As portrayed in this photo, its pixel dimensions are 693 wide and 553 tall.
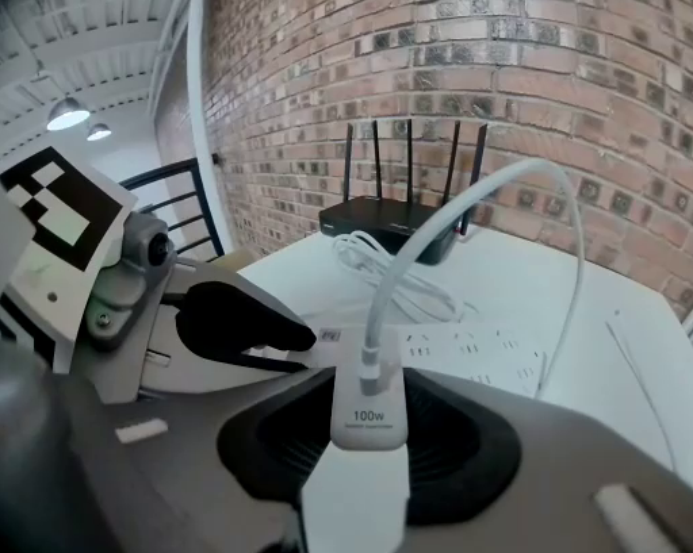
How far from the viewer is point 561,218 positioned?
10.93 inches

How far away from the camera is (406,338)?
145 millimetres

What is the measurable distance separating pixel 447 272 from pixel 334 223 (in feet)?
0.704

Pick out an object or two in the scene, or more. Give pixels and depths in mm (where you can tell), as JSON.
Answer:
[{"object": "long white power strip", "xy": [485, 352], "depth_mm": 127}, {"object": "small white charger block", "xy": [371, 425]}, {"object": "white cable", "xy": [485, 194]}]

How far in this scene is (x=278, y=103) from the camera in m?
0.642

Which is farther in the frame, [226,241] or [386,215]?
[226,241]

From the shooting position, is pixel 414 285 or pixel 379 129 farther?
pixel 379 129

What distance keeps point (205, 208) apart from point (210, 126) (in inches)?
23.56

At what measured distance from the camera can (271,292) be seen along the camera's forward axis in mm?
277

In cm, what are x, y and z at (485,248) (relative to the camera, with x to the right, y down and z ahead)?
(26.2, -5.4, 33.2)

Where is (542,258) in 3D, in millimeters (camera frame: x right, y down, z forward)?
(371, -32, 286)

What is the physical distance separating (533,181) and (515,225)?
4.11 inches

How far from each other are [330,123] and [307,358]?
0.667 metres

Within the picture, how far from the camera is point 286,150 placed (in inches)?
29.00

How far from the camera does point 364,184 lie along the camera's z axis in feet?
1.907

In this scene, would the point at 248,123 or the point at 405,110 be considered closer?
the point at 405,110

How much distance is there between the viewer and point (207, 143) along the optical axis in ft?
3.275

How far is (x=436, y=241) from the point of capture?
275 mm
